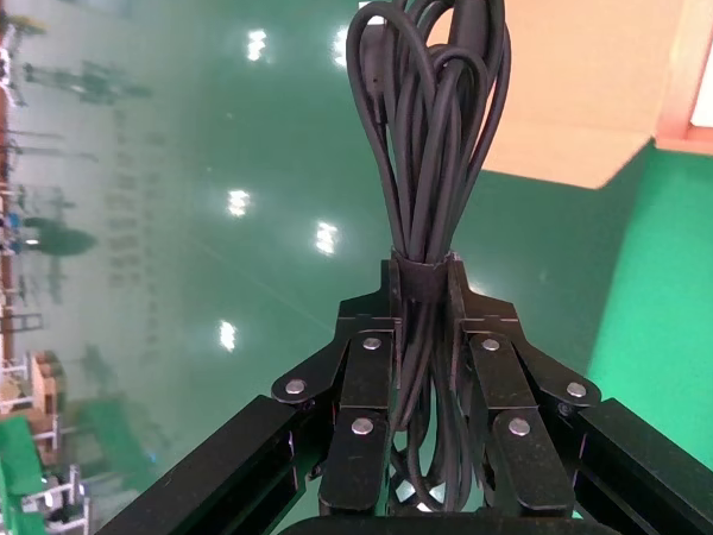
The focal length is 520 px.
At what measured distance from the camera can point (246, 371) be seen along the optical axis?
994mm

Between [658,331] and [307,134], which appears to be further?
[307,134]

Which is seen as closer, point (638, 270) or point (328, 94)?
point (638, 270)

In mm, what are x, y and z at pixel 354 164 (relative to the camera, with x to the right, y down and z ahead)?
(-1, -135, 684)

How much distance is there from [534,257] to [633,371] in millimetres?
134

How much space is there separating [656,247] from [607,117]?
0.117 m

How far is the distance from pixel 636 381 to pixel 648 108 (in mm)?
224

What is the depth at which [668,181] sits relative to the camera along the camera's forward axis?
387mm

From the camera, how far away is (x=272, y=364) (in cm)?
91.4

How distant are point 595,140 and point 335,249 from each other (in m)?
0.394

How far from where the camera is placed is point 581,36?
16.81 inches

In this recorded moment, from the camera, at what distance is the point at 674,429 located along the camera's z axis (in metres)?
0.398

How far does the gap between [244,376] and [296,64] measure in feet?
1.874

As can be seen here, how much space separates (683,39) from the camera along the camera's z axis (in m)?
0.368

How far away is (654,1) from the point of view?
1.248 ft

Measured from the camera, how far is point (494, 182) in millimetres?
509

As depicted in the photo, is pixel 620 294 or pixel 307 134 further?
pixel 307 134

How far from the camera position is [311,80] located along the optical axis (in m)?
0.738

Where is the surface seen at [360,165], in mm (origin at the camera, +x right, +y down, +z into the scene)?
(7, -132, 675)

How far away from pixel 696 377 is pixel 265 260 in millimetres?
667

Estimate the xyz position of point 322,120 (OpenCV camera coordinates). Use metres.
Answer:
(-0.046, -0.205, 0.728)
